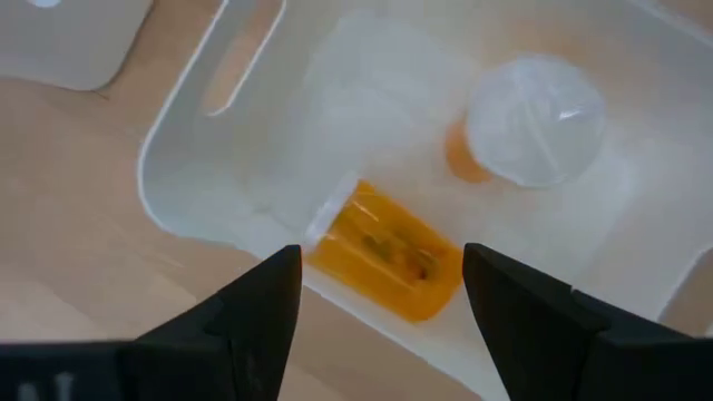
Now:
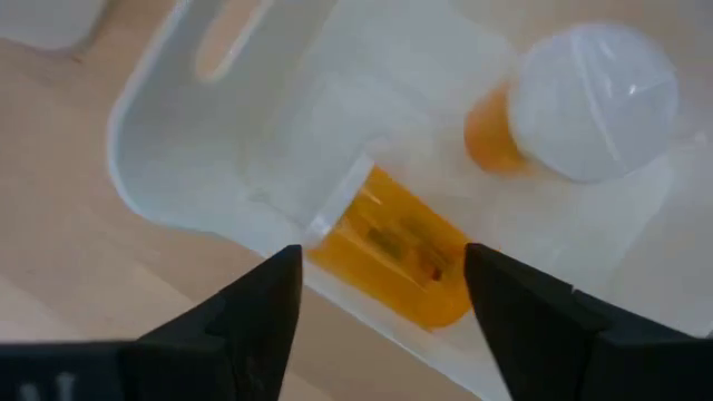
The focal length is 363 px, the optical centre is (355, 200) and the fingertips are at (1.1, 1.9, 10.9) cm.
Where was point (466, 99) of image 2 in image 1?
[444, 116]
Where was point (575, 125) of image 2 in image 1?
[519, 143]
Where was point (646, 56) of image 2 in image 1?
[574, 84]
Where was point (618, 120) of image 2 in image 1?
[555, 138]
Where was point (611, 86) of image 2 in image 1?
[546, 110]
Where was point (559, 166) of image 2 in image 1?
[512, 176]
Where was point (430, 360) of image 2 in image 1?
[417, 350]
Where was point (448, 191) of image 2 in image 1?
[430, 199]
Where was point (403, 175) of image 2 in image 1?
[388, 186]
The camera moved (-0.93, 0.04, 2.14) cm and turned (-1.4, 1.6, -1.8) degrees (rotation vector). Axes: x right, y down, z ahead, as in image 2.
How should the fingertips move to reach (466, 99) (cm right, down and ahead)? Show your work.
Same point in image 1: (444, 116)
Lens distortion: small
Without the rotation = (444, 116) rotated by (1.4, -1.6, 1.8) degrees = (437, 110)
Shift in x = 437 - 466 = -29 px
Pixels from centre = 437 - 355 = 82 px
Depth = (focal length * move right - pixels from centre * move ahead) / shift = (363 * (-0.93) - 82 * 2.14) / (-29) = (-337.59 - 175.48) / (-29) = -513.07 / (-29) = 17.7 cm
Right of the camera = (x - centre x) * depth / focal length = (466 - 355) * 17.7 / 363 = 5.4 cm
Down from the camera = (y - centre y) * depth / focal length = (99 - 200) * 17.7 / 363 = -4.9 cm
From the fingertips = (right, down, depth) - fingertips = (5.4, -4.9, 17.7) - (1.1, 1.9, 10.9) = (4.3, -6.8, 6.8) cm
Between the fingers? no
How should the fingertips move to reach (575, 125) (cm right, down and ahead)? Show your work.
Same point in image 1: (519, 143)
Lens distortion: small
Without the rotation = (519, 143) rotated by (1.4, -1.6, 1.8) degrees = (509, 140)
Shift in x = 509 - 575 = -66 px
Pixels from centre = 509 - 355 = 154 px
Depth = (focal length * move right - pixels from centre * move ahead) / shift = (363 * (-0.93) - 154 * 2.14) / (-66) = (-337.59 - 329.56) / (-66) = -667.15 / (-66) = 10.1 cm
Right of the camera = (x - centre x) * depth / focal length = (575 - 355) * 10.1 / 363 = 6.1 cm
Down from the camera = (y - centre y) * depth / focal length = (125 - 200) * 10.1 / 363 = -2.1 cm
From the fingertips = (right, down, depth) - fingertips = (6.1, -2.1, 10.1) - (1.1, 1.9, 10.9) = (5.0, -4.0, -0.8) cm
Between the fingers? no
